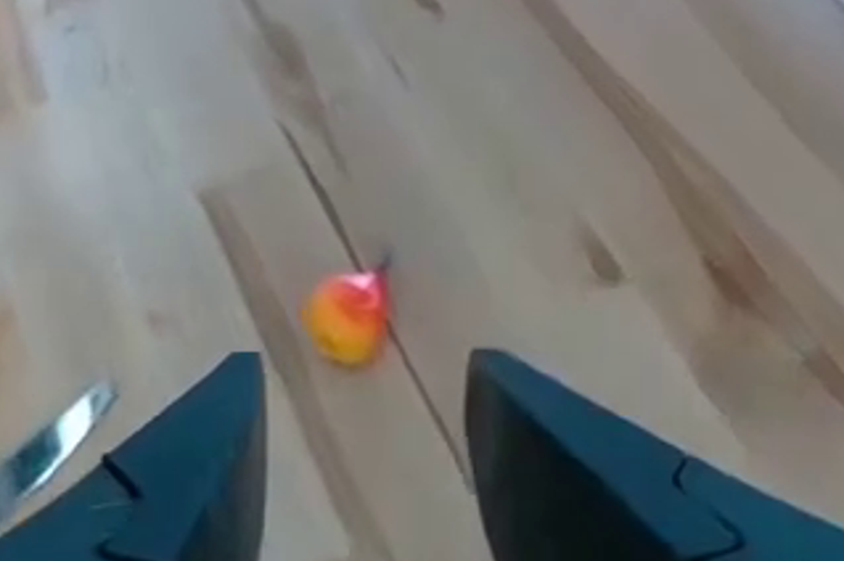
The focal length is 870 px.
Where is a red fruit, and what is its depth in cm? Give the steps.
Position in the image: (350, 318)
Edges: (339, 273), (362, 363)
Size in the image = √((362 - 339)² + (363 - 273)²) = 93 px
Real size ≈ 3.3 cm
Distance from the camera = focal length · real size / size in the image = 870 · 3.3 / 93 = 30.9 cm
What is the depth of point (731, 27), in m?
0.356
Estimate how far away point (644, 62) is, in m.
0.355
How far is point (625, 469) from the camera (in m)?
0.072
